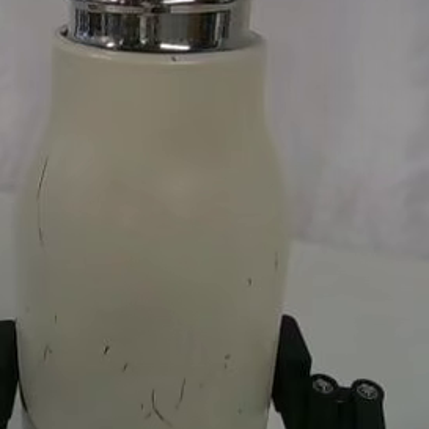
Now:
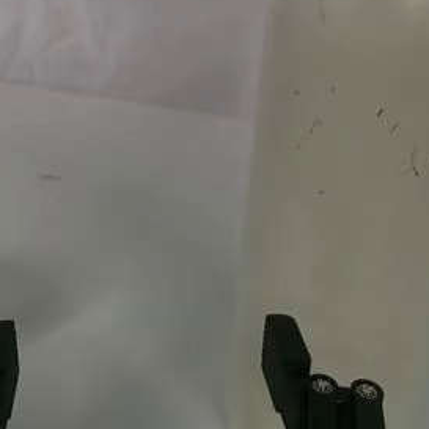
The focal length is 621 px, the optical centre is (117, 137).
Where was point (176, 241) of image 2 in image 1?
hidden
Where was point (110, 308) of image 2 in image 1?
out of view
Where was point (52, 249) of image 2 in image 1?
out of view
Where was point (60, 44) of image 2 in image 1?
out of view
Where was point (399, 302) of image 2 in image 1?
out of view
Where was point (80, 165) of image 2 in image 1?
out of view
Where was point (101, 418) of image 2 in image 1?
out of view
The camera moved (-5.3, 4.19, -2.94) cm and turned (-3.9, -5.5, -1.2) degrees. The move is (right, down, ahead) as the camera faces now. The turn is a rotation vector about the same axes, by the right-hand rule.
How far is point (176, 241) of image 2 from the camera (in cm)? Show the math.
Same point in image 1: hidden, so can't triangulate
Estimated depth ≈ 36.1 cm
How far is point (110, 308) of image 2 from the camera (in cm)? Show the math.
Same point in image 1: out of view, so can't triangulate
Estimated depth ≈ 30.6 cm
